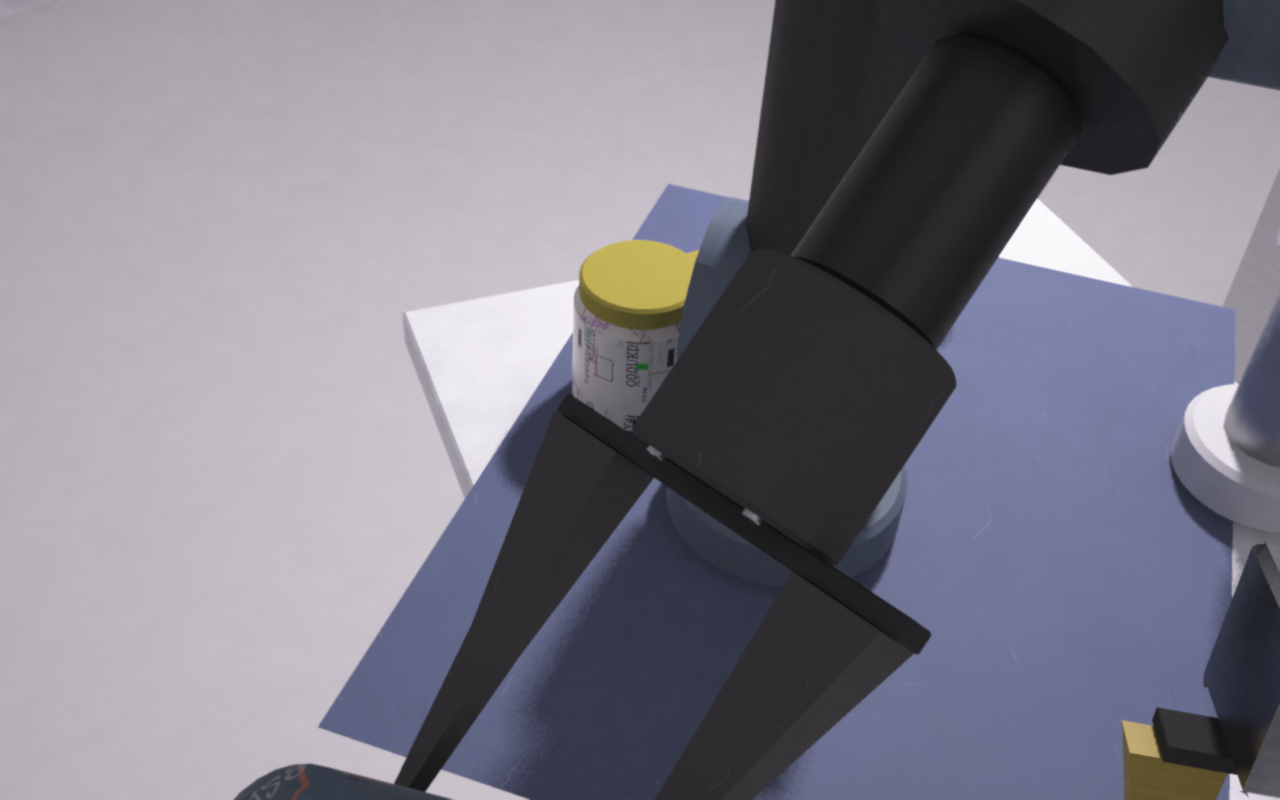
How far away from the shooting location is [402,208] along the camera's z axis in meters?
2.54

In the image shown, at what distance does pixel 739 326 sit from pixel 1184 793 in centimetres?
20.8

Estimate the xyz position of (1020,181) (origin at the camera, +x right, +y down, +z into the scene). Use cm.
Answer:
(9.0, -5.2, 31.1)

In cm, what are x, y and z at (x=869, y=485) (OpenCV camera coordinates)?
(5.3, 2.0, 30.5)

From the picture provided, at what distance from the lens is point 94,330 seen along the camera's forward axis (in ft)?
7.29

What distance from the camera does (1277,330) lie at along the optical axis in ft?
2.38

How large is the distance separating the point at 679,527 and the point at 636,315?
123mm

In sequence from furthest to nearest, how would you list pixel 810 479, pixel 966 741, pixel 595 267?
pixel 595 267 > pixel 966 741 > pixel 810 479

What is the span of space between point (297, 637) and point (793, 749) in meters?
1.56

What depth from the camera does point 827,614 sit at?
0.943ft

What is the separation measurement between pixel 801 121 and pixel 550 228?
6.410 feet

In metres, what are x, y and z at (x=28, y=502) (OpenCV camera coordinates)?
(-0.889, 0.149, 1.919)

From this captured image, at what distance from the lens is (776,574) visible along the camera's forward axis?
71.1 cm

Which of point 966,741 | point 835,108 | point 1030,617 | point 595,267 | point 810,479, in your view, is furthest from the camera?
point 595,267

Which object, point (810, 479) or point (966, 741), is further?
point (966, 741)

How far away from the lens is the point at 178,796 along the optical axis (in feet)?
5.15

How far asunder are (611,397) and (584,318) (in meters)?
0.05

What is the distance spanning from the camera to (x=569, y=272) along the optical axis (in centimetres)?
240.6

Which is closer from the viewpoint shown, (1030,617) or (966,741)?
(966,741)

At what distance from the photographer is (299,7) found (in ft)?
10.45

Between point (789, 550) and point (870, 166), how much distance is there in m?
0.09

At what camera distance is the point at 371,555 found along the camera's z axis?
186.9 cm
